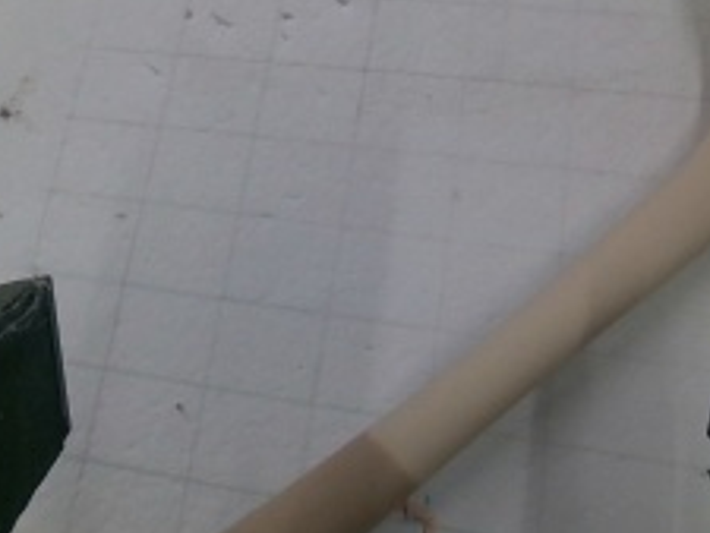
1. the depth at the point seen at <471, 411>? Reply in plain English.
Close to 5.6 inches.
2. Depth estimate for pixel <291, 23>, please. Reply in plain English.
The depth is 6.7 inches.
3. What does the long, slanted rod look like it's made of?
Possibly wood or plastic
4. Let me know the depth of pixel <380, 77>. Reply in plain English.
Around 6.5 inches.
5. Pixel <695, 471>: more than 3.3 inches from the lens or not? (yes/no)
yes
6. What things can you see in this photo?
There's a long beige rod and a dark, angular object at the left edge, over a pale surface with small dark specks.
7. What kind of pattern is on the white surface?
It has a grid of faint thin lines forming squares.
